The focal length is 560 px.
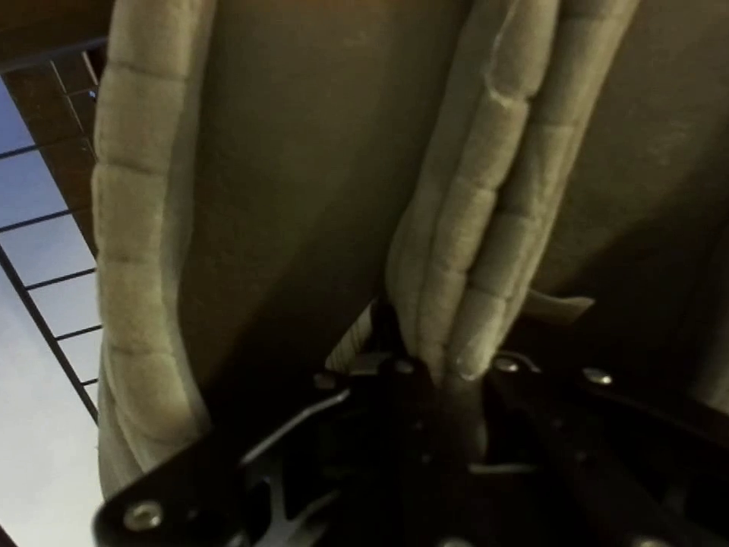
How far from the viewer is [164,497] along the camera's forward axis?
0.086 m

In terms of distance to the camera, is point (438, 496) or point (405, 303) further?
point (405, 303)

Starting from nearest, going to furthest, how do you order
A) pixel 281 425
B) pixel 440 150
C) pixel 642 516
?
pixel 642 516 < pixel 281 425 < pixel 440 150

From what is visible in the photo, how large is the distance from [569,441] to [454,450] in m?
0.020

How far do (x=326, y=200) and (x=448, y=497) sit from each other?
0.075m

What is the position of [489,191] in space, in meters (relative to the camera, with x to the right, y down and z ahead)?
(0.026, -0.017, 0.121)

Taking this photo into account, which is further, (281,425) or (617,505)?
(281,425)

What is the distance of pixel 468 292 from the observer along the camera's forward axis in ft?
0.419

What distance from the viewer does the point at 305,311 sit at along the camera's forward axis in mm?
144

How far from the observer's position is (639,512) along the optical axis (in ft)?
0.256

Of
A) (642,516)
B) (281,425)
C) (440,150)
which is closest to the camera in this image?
(642,516)

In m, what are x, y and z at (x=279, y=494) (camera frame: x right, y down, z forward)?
(-0.016, 0.042, 0.103)

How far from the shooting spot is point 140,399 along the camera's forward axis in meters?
0.113

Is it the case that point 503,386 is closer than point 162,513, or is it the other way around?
point 162,513

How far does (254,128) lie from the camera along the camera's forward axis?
0.400 ft

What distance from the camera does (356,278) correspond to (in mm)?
143

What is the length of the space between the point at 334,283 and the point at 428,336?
0.028m

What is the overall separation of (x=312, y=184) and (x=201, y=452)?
2.54 inches

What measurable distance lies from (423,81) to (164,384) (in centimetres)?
8.5

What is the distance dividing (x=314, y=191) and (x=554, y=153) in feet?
0.173

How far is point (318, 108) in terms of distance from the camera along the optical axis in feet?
0.401

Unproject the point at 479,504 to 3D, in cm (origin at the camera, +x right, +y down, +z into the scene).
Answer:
(1.6, 3.3, 8.0)

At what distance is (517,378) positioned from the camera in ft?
0.412
